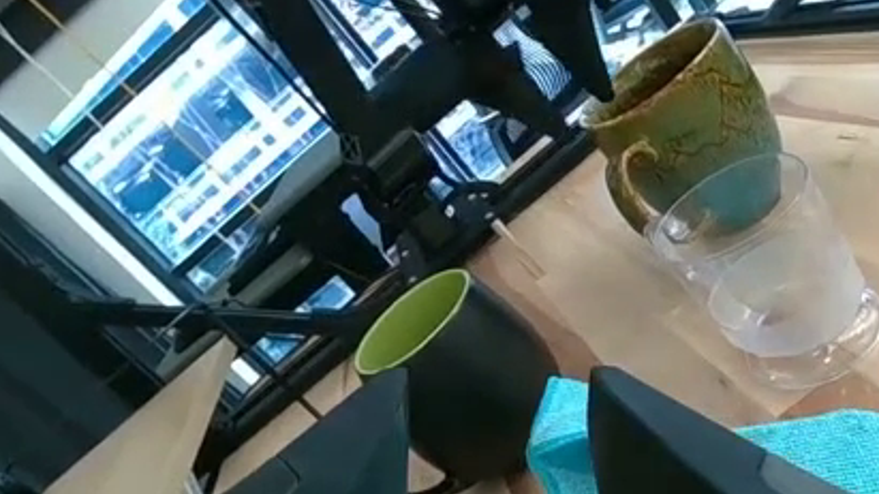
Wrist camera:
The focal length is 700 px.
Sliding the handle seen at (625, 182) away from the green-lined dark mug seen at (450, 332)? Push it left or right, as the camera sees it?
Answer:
right
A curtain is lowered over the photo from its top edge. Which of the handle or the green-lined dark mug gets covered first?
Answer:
the handle
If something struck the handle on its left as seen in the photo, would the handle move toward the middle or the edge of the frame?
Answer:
the edge
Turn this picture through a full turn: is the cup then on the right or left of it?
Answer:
right
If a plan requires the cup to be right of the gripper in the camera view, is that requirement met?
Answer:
yes
